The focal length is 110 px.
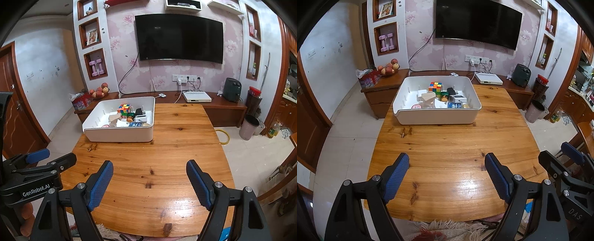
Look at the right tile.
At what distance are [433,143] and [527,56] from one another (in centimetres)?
185.4

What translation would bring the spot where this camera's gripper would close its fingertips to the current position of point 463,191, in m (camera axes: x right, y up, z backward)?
(0.050, -0.152, -0.140)

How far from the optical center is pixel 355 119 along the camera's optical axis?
1269mm

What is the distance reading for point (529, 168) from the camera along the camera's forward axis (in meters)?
0.307

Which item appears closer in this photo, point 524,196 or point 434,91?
point 524,196

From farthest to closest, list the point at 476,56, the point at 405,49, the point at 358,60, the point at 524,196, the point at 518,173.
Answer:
the point at 358,60
the point at 476,56
the point at 405,49
the point at 518,173
the point at 524,196

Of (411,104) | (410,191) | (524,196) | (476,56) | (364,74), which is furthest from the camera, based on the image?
(476,56)

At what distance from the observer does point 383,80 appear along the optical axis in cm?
100.5

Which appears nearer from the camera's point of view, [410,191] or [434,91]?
[410,191]

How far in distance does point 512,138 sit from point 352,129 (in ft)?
5.559

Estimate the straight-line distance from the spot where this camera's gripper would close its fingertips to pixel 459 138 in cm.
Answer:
26.1

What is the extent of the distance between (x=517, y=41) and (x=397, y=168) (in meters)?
1.814

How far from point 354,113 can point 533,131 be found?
264.8cm

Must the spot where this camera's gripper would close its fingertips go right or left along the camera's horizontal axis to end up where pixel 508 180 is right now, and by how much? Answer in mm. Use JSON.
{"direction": "right", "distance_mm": 46}

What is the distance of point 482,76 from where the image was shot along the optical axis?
1262 mm

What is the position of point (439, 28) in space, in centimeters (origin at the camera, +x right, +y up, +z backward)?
(-7.1, 103.1, -91.0)

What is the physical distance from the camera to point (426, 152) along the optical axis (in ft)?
1.137

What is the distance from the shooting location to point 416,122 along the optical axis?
40.3 cm

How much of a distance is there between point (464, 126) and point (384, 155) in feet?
1.002

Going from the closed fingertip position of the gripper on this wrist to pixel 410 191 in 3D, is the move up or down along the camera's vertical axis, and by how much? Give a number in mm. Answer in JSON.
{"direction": "down", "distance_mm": 151}

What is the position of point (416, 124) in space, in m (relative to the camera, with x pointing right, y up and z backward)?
(-0.108, -0.003, -0.417)

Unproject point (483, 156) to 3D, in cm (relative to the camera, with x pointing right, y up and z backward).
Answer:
(12.4, -10.4, -34.5)

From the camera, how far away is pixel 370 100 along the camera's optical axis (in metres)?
1.032

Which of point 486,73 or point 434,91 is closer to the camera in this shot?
point 434,91

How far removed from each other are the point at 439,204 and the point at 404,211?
10.0 centimetres

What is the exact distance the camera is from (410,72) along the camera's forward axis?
1354 millimetres

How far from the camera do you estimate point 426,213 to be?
0.227 meters
